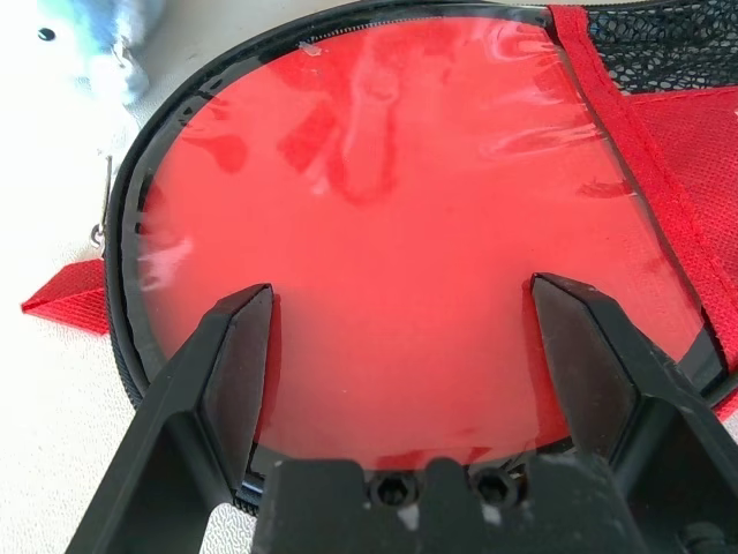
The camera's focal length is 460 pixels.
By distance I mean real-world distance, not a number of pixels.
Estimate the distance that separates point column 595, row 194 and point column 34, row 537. Looks like 7.0 in.
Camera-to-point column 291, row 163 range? It's about 5.9 in away.
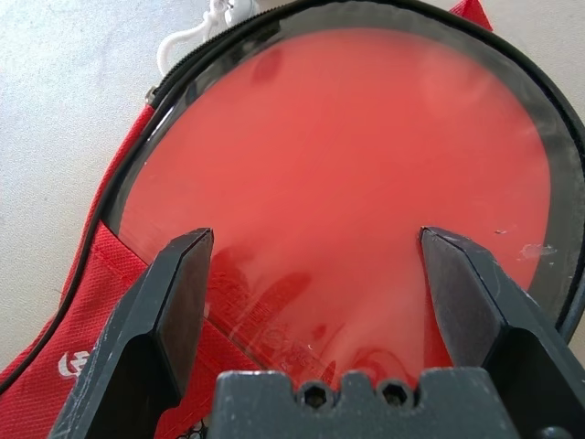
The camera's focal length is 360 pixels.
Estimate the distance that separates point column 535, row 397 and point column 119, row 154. Looks like 6.6 in.
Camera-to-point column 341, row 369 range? It's about 4.7 in away.
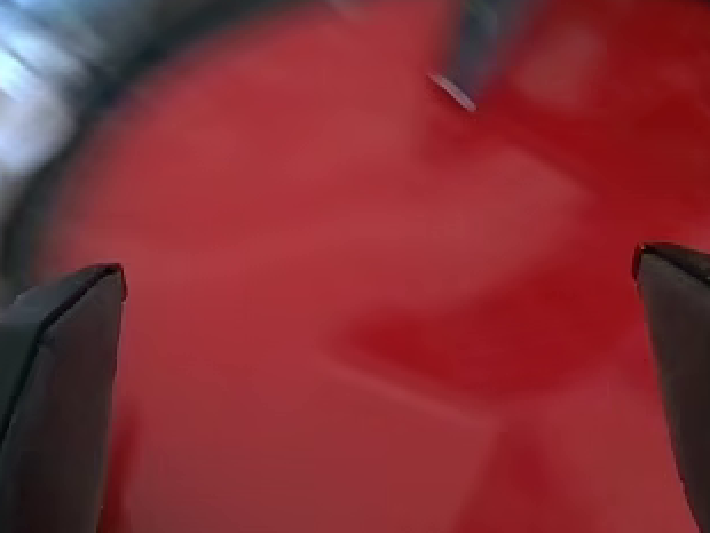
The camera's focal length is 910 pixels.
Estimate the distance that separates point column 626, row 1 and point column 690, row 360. Looks like 5.5 in.
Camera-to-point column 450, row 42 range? It's about 7.9 in away.
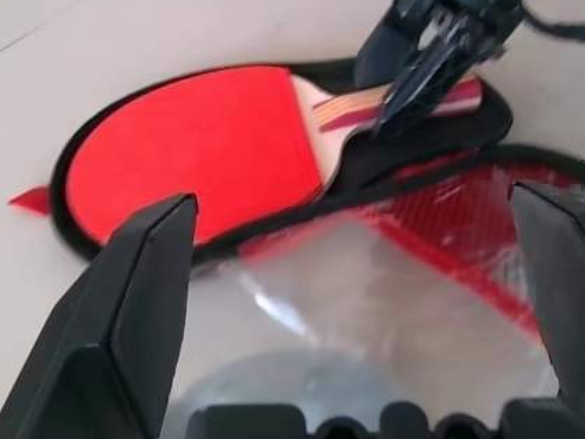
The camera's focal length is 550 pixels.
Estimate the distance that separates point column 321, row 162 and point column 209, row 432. Looks like 10.0 in.
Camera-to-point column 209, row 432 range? It's about 2.6 in away.
